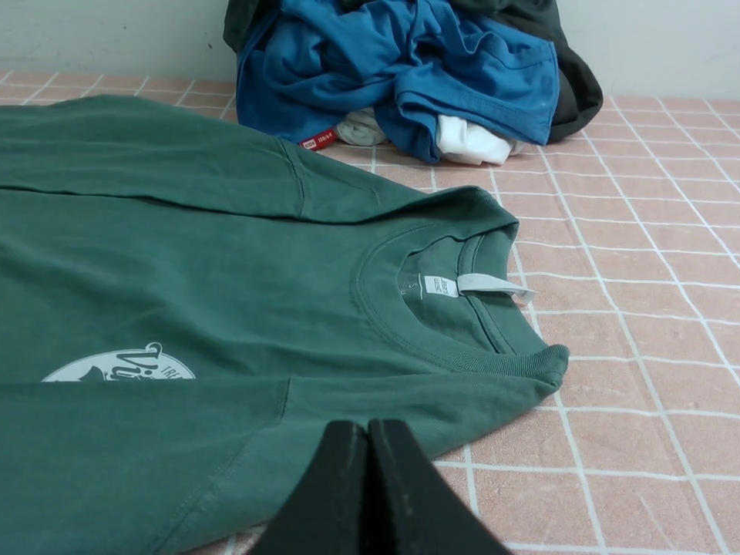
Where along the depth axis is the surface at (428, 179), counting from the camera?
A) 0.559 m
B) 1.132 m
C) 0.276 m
A
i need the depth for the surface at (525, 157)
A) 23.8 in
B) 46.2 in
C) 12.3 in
A
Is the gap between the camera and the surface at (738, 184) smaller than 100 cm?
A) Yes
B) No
A
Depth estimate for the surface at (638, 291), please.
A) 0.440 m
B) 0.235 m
A
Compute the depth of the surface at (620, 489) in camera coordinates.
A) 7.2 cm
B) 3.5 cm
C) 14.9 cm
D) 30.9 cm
D
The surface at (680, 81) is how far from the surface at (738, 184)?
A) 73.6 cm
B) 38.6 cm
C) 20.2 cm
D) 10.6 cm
C
